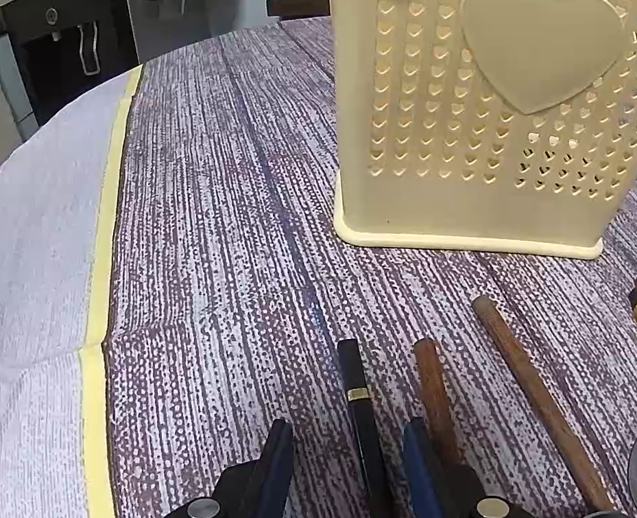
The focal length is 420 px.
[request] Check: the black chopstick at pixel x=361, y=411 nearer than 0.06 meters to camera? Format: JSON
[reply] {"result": false}
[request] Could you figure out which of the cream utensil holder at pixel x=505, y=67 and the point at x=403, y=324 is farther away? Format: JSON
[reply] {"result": "point at x=403, y=324"}
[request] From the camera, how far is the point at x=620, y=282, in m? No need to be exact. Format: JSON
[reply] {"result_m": 0.16}
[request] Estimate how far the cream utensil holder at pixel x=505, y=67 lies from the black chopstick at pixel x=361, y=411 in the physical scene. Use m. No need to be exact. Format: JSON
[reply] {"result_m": 0.12}
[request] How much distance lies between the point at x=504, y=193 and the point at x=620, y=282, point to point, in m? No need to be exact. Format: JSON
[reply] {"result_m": 0.08}
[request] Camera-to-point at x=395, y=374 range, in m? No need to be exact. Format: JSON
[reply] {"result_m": 0.14}
